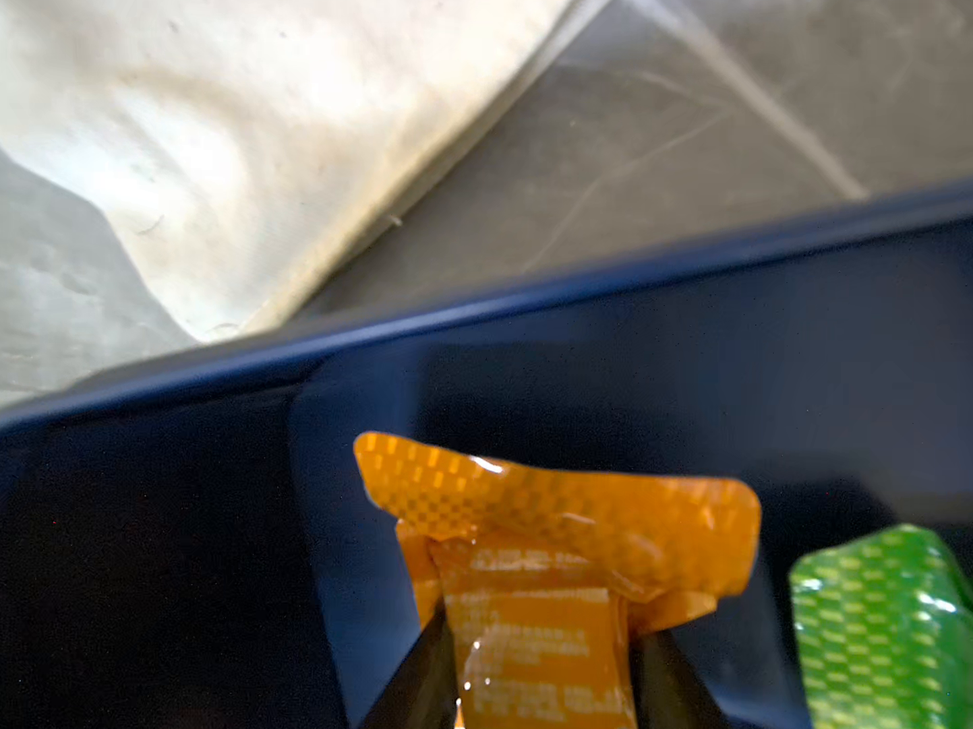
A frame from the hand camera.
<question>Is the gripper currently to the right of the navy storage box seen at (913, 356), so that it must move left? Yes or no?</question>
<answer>no</answer>
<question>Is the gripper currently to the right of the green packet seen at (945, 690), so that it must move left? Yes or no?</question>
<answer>no</answer>
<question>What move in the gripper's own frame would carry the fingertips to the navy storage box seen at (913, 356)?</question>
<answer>7.1 cm right, 5.3 cm up, 1.7 cm forward</answer>
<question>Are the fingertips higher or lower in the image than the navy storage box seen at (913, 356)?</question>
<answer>lower</answer>
